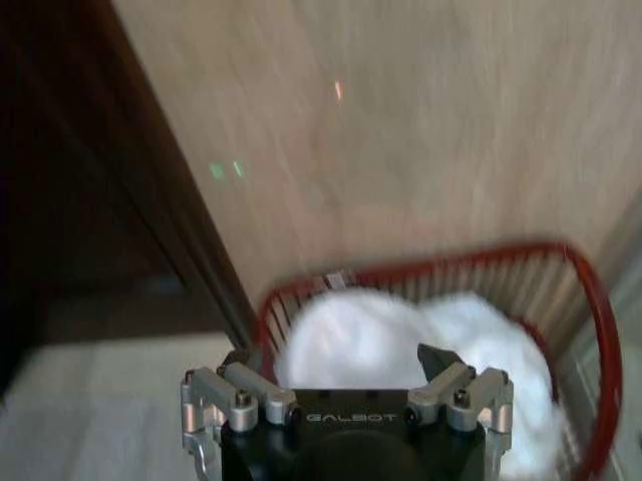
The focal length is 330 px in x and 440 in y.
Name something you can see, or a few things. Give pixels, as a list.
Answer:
- towel (401, 336)
- hamper (591, 332)

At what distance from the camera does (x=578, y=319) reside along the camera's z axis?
441mm

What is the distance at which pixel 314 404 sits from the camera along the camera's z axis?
0.135 m

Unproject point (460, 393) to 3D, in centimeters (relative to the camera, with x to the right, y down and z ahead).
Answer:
(5.4, 4.6, 13.0)

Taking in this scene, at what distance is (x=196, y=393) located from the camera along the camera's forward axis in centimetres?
14.2

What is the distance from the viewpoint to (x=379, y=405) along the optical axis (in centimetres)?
13.4

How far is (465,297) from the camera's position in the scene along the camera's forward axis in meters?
0.448

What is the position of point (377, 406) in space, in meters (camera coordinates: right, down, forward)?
(0.022, 0.051, 0.133)

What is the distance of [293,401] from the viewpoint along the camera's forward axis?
12.5cm

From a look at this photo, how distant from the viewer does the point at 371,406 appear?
0.133 m

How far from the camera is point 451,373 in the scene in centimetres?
14.3
